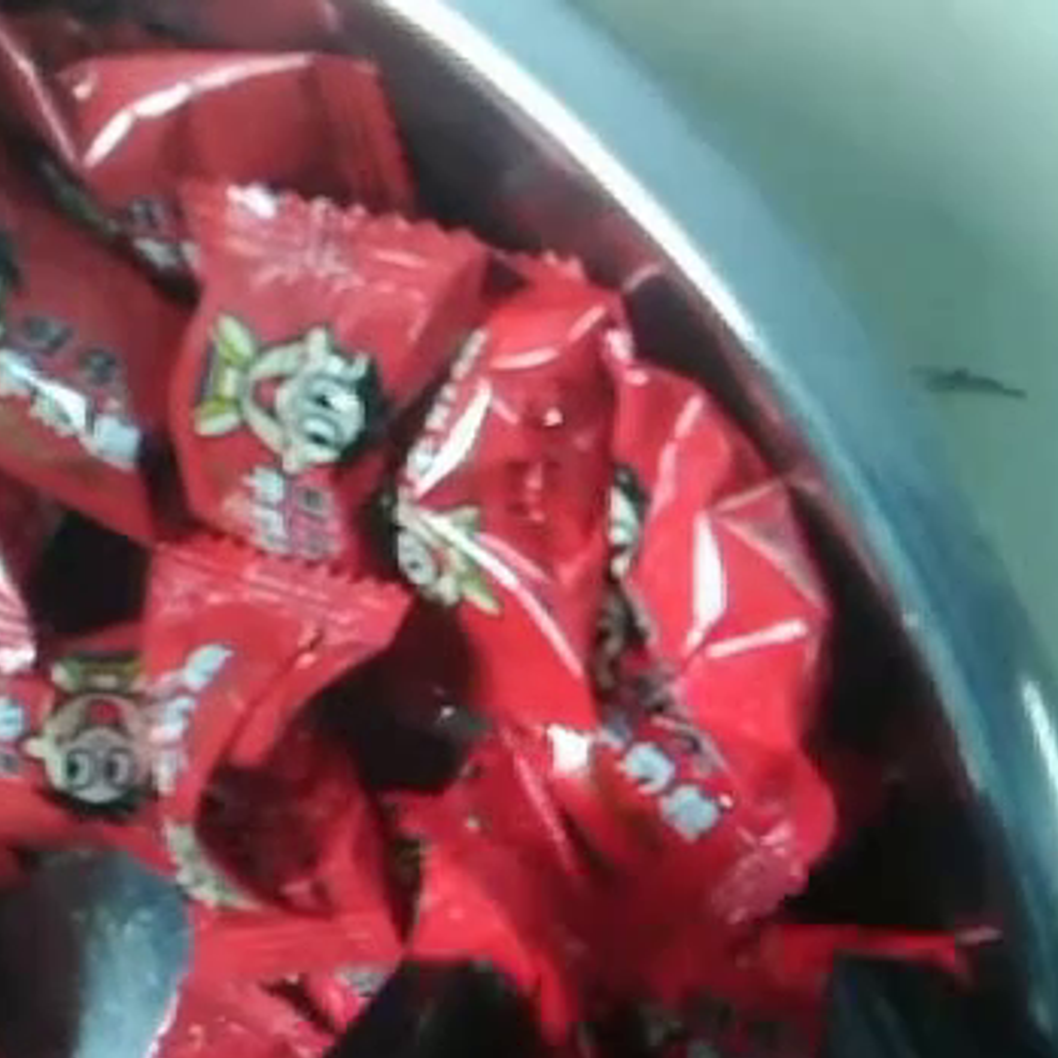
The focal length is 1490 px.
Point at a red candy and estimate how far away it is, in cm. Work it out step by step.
Position in the image: (335, 311)
Opposite edges: (264, 548), (340, 207)
Size in pixels = √((340 - 264)² + (548 - 207)²) = 349 px
Real size ≈ 3.2 cm
Distance from the camera = focal length · real size / size in pixels = 1490 · 3.2 / 349 = 13.7 cm
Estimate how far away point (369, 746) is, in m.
0.143
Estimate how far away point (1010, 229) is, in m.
0.135
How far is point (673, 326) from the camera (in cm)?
11.0
